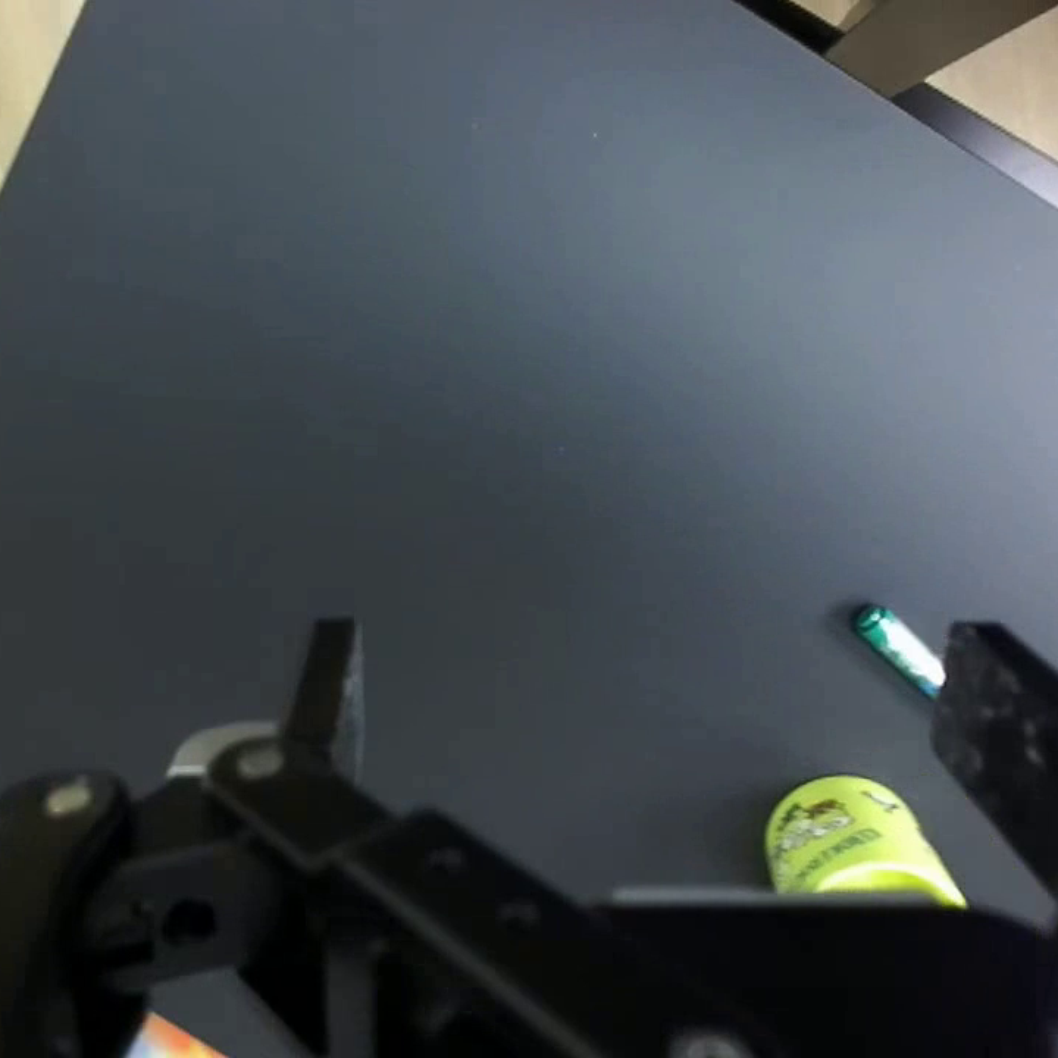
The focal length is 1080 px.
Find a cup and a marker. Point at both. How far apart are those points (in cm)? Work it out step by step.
Cup: pixel (851, 838), depth: about 54.8 cm
Marker: pixel (901, 647), depth: about 57.3 cm
Difference in the image plane: about 10.1 cm
Depth difference = 57.3 - 54.8 = 2.5 cm
Distance = sqrt(difference in the image plane^2 + depth difference^2) = sqrt(10.1^2 + 2.5^2) = 10.4 cm
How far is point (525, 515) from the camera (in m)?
0.607
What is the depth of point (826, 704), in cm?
60.8
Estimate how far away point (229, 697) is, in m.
0.663
